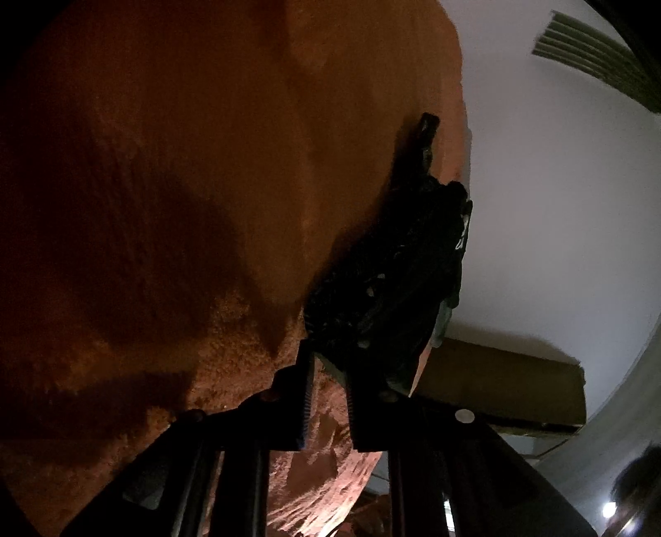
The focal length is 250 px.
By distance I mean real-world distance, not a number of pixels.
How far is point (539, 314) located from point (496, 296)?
0.37m

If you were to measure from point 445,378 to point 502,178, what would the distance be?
1.29m

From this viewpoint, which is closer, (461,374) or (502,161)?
(502,161)

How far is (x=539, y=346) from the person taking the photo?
52.21 inches

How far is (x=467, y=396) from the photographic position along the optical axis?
137.1cm

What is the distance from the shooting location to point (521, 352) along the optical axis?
1.44 metres

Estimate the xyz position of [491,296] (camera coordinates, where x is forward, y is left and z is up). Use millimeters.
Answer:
(1433, -1072, -120)

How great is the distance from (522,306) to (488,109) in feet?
4.00

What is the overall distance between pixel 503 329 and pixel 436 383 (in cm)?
62.4

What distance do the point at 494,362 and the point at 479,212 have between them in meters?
1.05

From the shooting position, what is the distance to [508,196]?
3.519ft

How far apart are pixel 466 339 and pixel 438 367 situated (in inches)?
13.67

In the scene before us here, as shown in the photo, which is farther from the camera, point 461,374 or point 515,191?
point 461,374

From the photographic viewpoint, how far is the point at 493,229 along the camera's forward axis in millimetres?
1226

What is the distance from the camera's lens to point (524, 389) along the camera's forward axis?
123.4cm

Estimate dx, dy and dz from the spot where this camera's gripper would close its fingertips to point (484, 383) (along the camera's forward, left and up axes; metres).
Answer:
(1.259, -1.054, -0.680)

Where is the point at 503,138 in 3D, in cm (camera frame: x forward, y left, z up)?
(91.8, -88.6, 71.2)

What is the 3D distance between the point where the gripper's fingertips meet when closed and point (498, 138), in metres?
1.40

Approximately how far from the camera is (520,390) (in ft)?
4.08

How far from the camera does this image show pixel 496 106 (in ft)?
2.75

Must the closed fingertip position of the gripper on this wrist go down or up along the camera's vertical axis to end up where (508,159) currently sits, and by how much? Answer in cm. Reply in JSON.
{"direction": "up", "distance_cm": 65.1}

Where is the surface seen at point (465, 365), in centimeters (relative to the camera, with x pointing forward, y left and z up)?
(151.7, -94.6, -60.5)

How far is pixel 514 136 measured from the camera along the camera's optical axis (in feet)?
2.87

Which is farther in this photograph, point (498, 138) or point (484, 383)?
point (484, 383)
